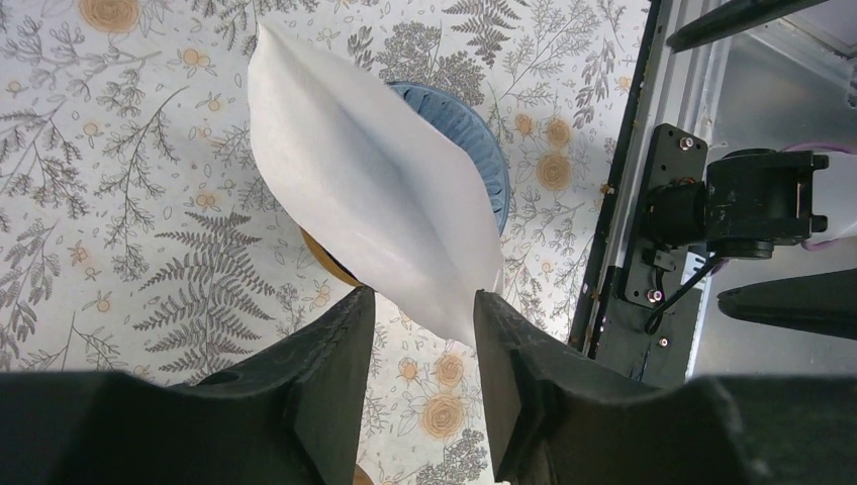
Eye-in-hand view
can u tell if the filter at pixel (374,182) is left or right of gripper
=> Left
How far ahead of your fingertips is the filter at pixel (374,182), counting only the way the gripper faces (centimeters)?
=> ~3.1 centimeters
